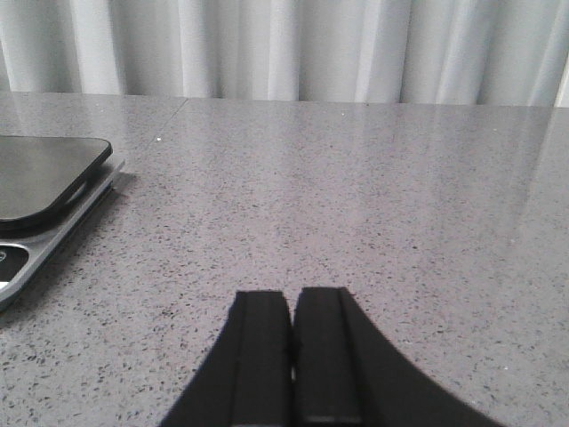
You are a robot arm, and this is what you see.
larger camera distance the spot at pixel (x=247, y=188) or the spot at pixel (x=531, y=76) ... The spot at pixel (x=531, y=76)
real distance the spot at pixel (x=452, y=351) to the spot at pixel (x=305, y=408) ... 7.0 in
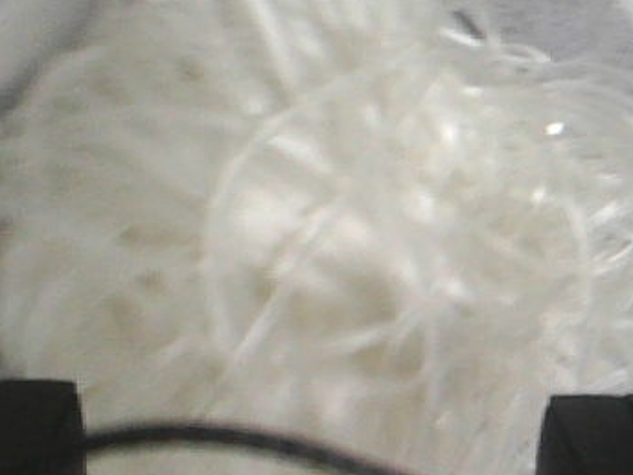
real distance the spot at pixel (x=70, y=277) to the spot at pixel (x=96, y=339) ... 0.5 in
